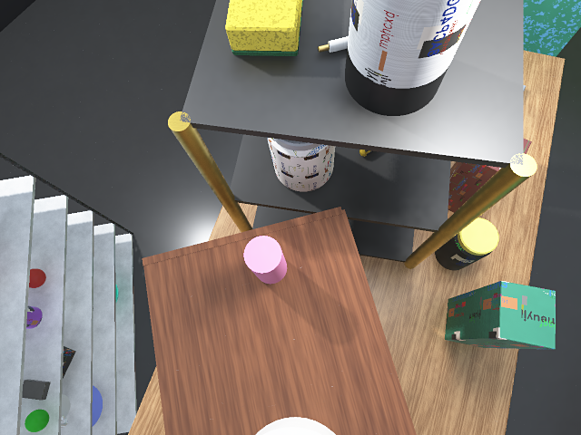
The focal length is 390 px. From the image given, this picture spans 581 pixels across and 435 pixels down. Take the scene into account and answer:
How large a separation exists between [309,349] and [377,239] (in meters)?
0.37

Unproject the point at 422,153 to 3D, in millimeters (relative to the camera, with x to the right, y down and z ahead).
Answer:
(116, -56, 338)

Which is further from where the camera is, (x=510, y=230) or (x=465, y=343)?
(x=510, y=230)

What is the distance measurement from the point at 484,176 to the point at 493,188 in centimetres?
26.1

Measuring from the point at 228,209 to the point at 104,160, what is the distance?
1593mm

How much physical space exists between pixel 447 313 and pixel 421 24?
1.858ft

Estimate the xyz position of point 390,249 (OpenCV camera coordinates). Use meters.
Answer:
(0.189, 0.061, 0.725)

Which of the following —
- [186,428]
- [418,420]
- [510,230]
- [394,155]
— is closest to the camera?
[186,428]

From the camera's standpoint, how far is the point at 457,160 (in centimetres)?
34.0

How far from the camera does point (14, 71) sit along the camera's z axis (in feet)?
6.95

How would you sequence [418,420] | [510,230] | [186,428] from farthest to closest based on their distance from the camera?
1. [510,230]
2. [418,420]
3. [186,428]

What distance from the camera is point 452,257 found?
0.65 m

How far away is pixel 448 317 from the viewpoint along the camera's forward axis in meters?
0.68

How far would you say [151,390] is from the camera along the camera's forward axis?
0.68 meters

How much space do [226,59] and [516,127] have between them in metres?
0.28

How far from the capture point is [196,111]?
14.35 inches

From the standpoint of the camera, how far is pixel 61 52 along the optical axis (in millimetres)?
2140

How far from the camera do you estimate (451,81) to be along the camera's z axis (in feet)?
1.17

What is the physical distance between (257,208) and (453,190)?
1.199ft

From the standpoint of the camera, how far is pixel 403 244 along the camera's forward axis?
726mm

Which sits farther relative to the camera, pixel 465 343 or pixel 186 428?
pixel 465 343

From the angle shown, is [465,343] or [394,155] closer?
[394,155]

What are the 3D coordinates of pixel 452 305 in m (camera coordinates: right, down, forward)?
(0.280, 0.153, 0.667)
